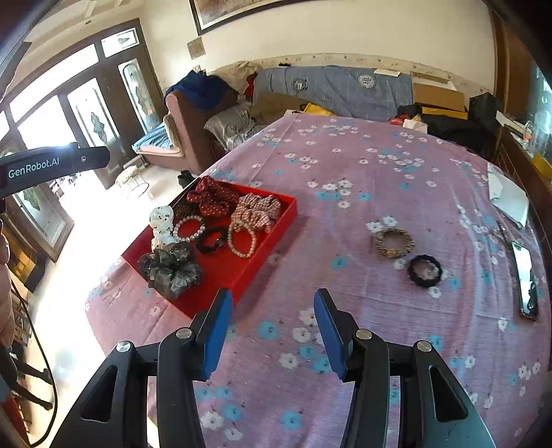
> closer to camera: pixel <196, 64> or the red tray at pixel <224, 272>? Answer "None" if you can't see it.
The red tray at pixel <224, 272>
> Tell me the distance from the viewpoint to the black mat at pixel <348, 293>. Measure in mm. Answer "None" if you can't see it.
None
